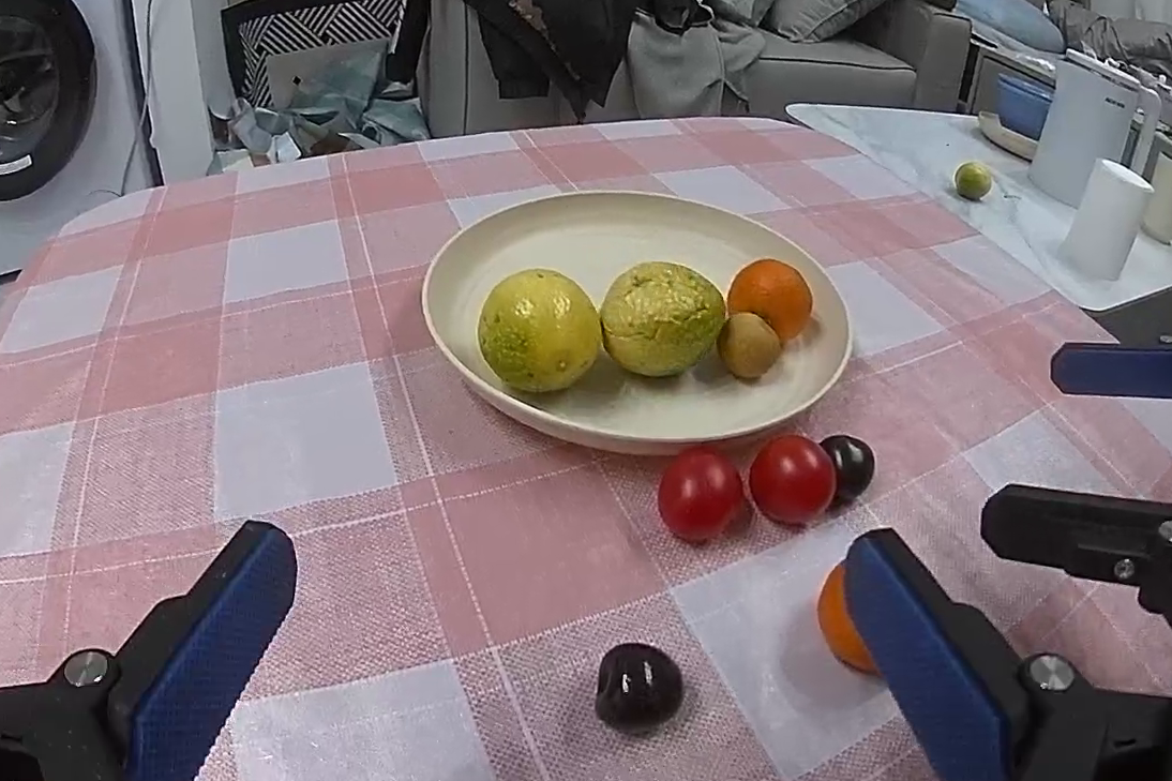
- depth from camera for the cream plate at (x=588, y=238)
- 364 millimetres
- How broad is the yellow-green round fruit at (x=535, y=320)?
- 46 millimetres
- Next, the distance between the yellow-green round fruit at (x=535, y=320) and the small orange at (x=774, y=291).
- 112 millimetres
- Camera distance of the red round fruit at (x=791, y=480)?
- 212 millimetres
- Which sits further from the lens, the small orange at (x=774, y=291) or the yellow-green round fruit at (x=535, y=320)?
- the small orange
